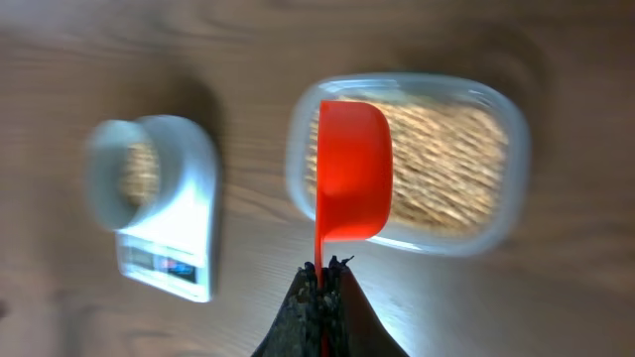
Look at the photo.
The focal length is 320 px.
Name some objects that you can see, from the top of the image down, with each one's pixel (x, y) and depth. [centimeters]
- clear plastic container: [391, 87]; 23.2 cm
- gray bowl: [107, 145]; 37.4 cm
- grain: [448, 159]; 23.1 cm
- grain: [139, 182]; 37.6 cm
- white digital scale: [168, 245]; 40.2 cm

